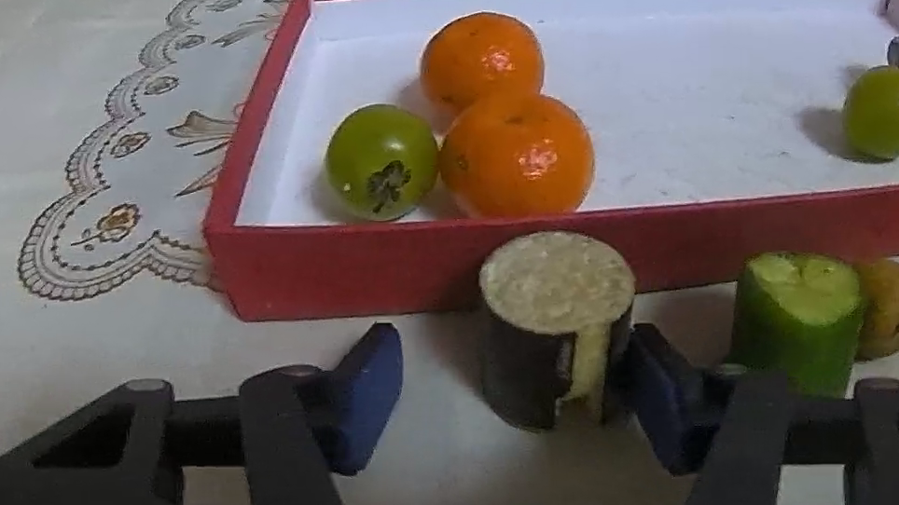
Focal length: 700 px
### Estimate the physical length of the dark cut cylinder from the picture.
Roughly 0.043m.

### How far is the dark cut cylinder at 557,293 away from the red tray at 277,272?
They're about 0.074m apart.

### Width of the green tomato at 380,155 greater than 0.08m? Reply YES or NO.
NO

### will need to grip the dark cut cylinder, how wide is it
I'd put it at 0.030m.

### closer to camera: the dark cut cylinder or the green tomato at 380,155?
I'd say the dark cut cylinder.

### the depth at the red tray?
Around 0.167m.

